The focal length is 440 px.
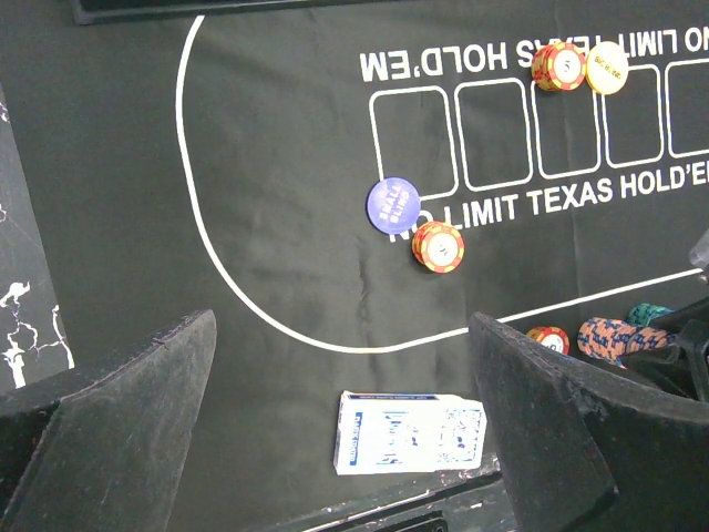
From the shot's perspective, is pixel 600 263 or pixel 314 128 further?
pixel 600 263

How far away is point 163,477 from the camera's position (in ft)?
0.362

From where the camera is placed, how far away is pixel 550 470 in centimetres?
8.8

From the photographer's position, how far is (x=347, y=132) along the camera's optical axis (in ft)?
1.166

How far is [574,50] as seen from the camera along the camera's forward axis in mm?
378

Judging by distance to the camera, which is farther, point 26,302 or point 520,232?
point 520,232

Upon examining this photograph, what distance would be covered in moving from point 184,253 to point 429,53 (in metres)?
0.261

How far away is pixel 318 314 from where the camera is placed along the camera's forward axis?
0.365 metres

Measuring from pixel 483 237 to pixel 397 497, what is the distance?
0.835 ft

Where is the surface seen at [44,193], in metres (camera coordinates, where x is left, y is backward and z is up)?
(0.214, -0.305, 0.054)

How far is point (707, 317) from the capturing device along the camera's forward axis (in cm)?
33.6

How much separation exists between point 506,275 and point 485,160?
109 mm

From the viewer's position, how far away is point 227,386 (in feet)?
1.155

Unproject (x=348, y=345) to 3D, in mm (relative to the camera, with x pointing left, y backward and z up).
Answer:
(-2, -375, -65)

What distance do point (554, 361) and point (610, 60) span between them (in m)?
0.433

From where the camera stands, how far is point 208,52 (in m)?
0.323

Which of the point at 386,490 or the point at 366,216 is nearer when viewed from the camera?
the point at 366,216
